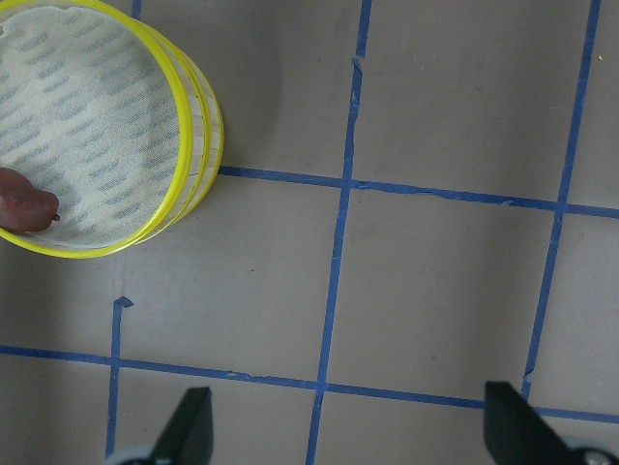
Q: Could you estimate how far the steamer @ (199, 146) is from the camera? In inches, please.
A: 15.6
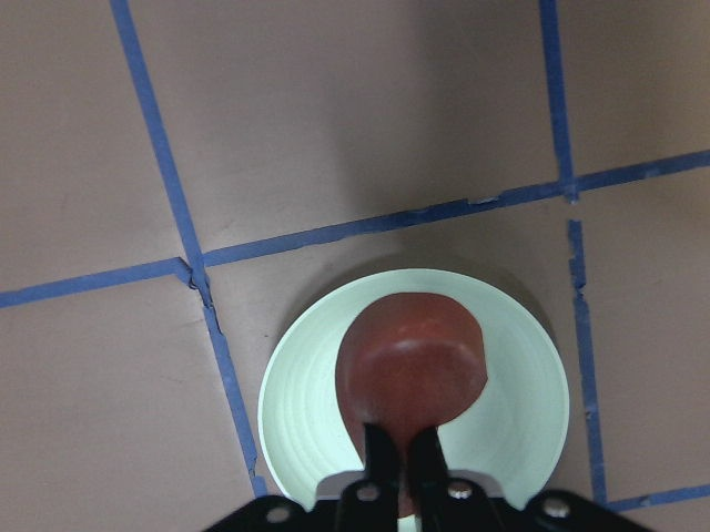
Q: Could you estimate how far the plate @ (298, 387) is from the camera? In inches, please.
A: 13.5
